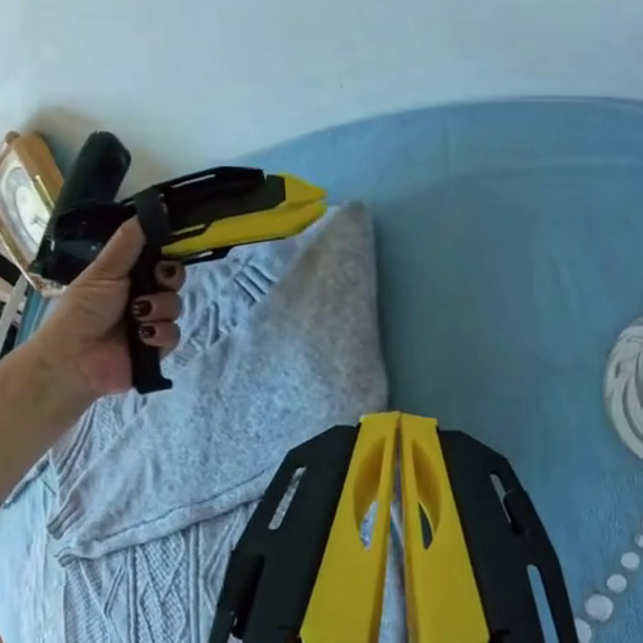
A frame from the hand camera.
Which is the more faraway one, point (631, 132) or point (638, 428)?
=> Point (631, 132) is further away.
What's the camera depth reading for point (373, 303)? (Unit: millimetres)
=> I'd say 319 millimeters.
Could you figure out which of point (592, 373) and point (363, 270) is farther away?
=> Farther: point (363, 270)
depth check: point (490, 102) vs point (506, 172), which is farther
=> Looks like point (490, 102).
I'd like to know the distance between point (363, 270) and point (373, 303). (Unit: millimetres)
=> That's roughly 34 millimeters.
Distance, point (592, 373) to point (506, 172)? (Unit: millimetres)
=> roughly 235 millimeters
How far is point (638, 428) to point (631, 132)? (Unit: millimetres)
=> That's roughly 342 millimeters.
